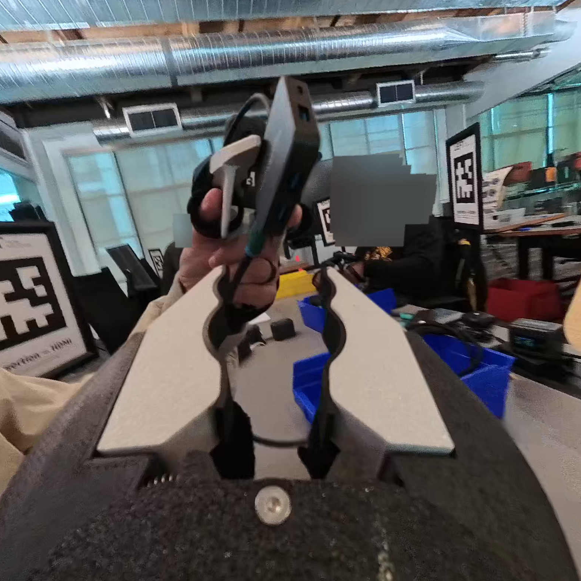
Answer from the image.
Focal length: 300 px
**Question:** What's the depth to the switch located at (x=291, y=136)?
**Answer:** Somewhere near 120 mm.

**Question:** What's the depth to pixel (x=229, y=68)?
**Answer:** Somewhere near 3080 mm.

**Question:** What's the depth to pixel (x=125, y=7)?
**Answer:** Somewhere near 2205 mm.

**Question:** What's the depth to pixel (x=22, y=552)?
**Answer:** Somewhere near 44 mm.

**Question:** What's the depth to pixel (x=402, y=68)?
**Answer:** Somewhere near 4910 mm.

**Question:** What's the depth to pixel (x=358, y=262)?
**Answer:** Somewhere near 1401 mm.

**Question:** At what distance from the camera does pixel (x=470, y=451) appear?
**Answer:** About 62 mm.

